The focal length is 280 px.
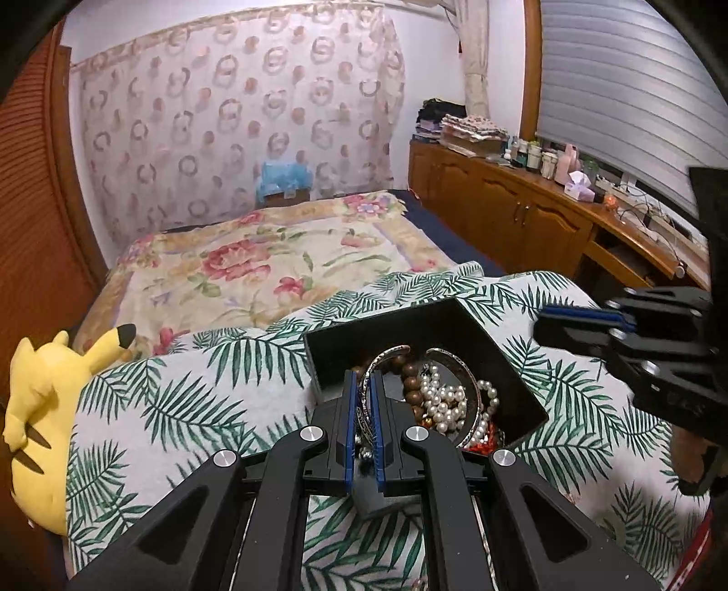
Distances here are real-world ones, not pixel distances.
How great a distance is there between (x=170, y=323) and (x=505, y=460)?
0.831 metres

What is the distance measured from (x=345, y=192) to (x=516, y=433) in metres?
2.021

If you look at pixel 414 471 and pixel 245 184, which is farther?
pixel 245 184

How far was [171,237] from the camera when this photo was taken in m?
1.019

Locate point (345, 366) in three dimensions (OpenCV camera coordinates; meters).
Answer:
(-0.015, 0.044, 0.218)

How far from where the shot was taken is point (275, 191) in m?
1.666

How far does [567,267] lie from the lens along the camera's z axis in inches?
40.28

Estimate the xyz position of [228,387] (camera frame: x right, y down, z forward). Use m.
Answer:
(-0.119, 0.068, 0.219)

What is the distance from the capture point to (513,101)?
1.279 m

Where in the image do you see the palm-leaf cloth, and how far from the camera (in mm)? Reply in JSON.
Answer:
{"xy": [191, 400], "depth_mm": 204}

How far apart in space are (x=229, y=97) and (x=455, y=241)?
1625mm

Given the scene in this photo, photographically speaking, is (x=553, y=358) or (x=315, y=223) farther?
(x=315, y=223)

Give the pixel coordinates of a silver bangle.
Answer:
(364, 396)

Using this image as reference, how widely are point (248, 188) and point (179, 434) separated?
6.161ft

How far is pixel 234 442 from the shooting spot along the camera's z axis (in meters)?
0.182

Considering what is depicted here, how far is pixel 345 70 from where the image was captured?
136.2cm

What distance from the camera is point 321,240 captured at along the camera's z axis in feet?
3.324

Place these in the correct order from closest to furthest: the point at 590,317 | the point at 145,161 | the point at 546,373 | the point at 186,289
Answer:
the point at 590,317, the point at 546,373, the point at 186,289, the point at 145,161

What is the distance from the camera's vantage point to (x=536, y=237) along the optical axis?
1151mm
